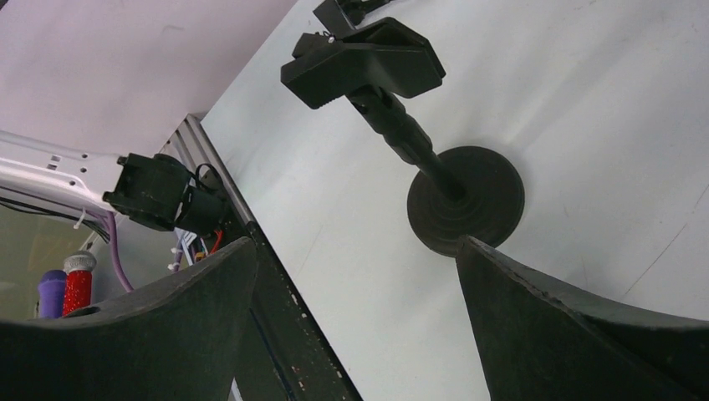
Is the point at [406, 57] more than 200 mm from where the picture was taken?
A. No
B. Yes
A. No
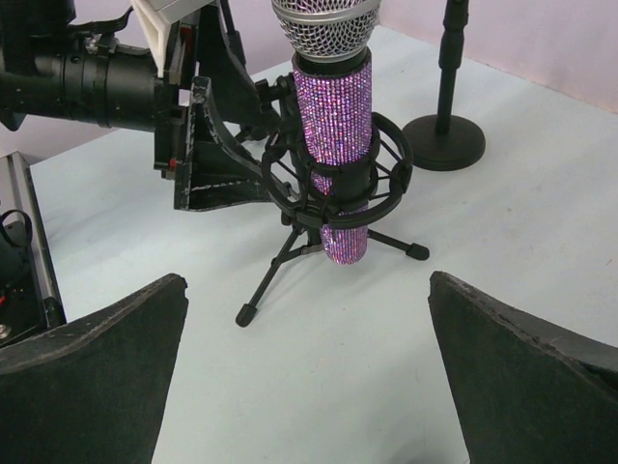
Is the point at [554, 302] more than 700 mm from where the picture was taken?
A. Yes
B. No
B. No
